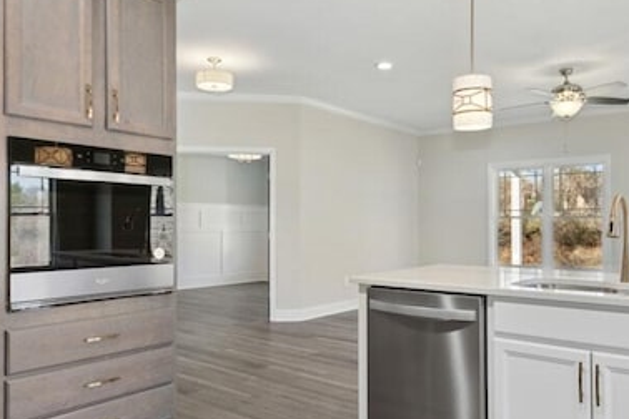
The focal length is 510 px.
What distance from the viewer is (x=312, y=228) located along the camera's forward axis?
6.31 m

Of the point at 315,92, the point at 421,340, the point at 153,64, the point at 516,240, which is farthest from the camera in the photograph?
the point at 516,240

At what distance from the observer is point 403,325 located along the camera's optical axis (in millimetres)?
2433

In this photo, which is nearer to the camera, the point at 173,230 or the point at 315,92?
the point at 173,230

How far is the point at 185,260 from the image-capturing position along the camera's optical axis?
30.1 feet

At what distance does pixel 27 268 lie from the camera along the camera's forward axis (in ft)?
7.60

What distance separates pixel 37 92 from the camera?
2.40 m

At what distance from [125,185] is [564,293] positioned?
2.09 m

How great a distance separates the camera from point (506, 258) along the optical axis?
24.4 ft

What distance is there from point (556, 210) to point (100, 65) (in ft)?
20.4

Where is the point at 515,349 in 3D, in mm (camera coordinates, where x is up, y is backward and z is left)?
(-598, -2099, -855)

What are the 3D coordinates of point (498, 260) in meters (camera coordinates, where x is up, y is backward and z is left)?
(-0.77, -7.49, -2.78)

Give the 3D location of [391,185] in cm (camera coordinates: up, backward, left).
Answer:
(36, -777, -120)

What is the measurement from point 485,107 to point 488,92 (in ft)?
0.26

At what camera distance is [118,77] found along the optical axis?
265 centimetres

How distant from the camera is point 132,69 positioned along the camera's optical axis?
2.71m

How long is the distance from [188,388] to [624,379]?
285cm

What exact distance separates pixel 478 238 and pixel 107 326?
613 cm

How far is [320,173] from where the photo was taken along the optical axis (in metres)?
6.46

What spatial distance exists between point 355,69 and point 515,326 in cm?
360

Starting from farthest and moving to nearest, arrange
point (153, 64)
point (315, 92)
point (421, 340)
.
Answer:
1. point (315, 92)
2. point (153, 64)
3. point (421, 340)

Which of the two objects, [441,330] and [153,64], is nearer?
[441,330]

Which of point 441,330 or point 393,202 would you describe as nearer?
point 441,330
